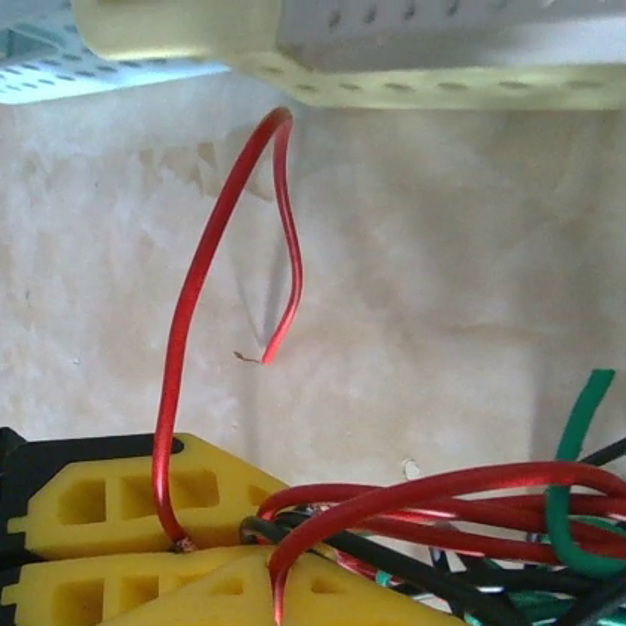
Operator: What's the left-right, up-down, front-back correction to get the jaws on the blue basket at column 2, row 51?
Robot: left by 3.3 in, up by 3.2 in, forward by 5.4 in
